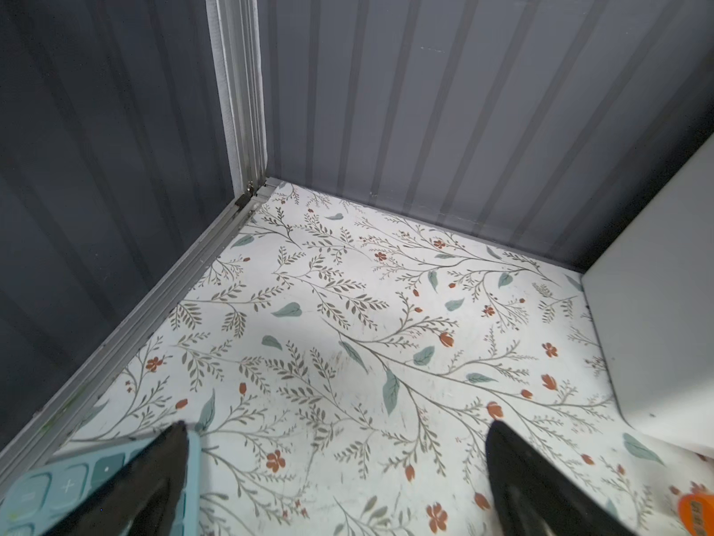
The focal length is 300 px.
Along the camera's viewing axis, the spot at (222, 330) is 29cm out.
In this image, the depth of the spot at (623, 68) is roughly 33cm.
The range from the camera to the spot at (214, 380) is 26cm.
The spot at (507, 505) lies at roughly 9cm from the camera.
Ranking the spot at (532, 241) and the spot at (174, 337) by depth, the farther comes out as the spot at (532, 241).
Measured from the camera, the spot at (560, 33) is 32cm away.
The spot at (532, 241) and the spot at (560, 33) sit about 25cm from each other.
